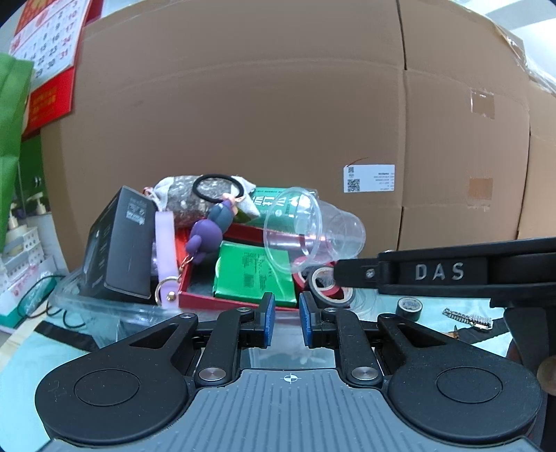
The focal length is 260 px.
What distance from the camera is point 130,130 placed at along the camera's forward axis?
1.052 feet

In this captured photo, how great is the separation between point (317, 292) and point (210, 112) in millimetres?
278

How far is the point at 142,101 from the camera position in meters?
0.30

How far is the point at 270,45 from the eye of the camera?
0.28 m

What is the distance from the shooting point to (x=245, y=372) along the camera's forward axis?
0.06m

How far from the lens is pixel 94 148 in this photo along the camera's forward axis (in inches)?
12.85

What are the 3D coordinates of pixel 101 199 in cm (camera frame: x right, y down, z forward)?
(-32.2, -6.4, 35.9)

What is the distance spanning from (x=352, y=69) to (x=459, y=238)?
348 mm

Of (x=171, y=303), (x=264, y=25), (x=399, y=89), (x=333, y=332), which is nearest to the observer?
(x=333, y=332)

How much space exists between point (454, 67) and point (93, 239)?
0.55 meters

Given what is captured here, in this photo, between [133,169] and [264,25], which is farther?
[133,169]

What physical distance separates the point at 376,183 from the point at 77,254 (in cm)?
57.5

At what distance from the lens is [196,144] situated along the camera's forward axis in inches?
13.17

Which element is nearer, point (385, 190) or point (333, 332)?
point (333, 332)

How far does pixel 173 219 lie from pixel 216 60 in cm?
23.7

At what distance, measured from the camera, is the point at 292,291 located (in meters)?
0.20

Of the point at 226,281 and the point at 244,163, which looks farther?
the point at 244,163

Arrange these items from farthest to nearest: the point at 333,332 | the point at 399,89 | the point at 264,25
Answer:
the point at 399,89 > the point at 264,25 > the point at 333,332

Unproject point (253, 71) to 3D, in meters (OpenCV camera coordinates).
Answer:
(-0.048, -0.223, 0.299)

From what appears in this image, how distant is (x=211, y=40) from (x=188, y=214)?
0.26 m

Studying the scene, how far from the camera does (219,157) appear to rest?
0.34 metres

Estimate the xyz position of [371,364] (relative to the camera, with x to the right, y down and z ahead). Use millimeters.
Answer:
(23, 36, 64)

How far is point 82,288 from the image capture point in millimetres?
192
